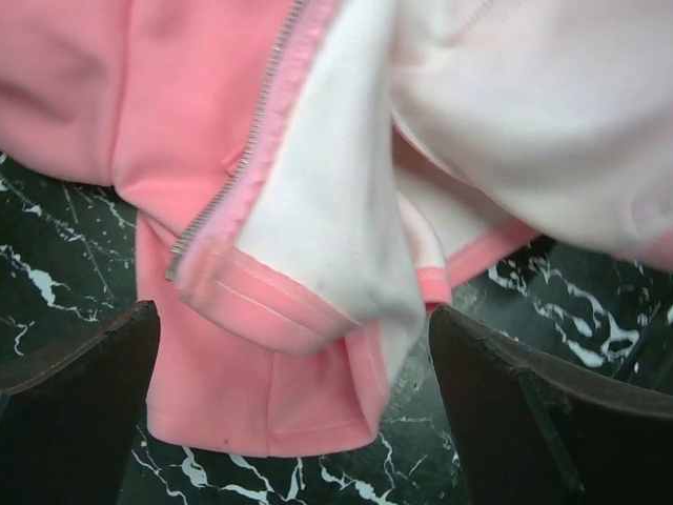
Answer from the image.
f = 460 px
the point at 382,458 distance to camera - 29.7 cm
camera range to the point at 169,396 - 26.9 cm
viewer distance to the point at 625,347 - 32.4 cm
3D dist the point at 625,347 to the point at 126,451 - 32.7 cm
measured distance the point at 382,458 to the point at 184,134 - 24.5 cm
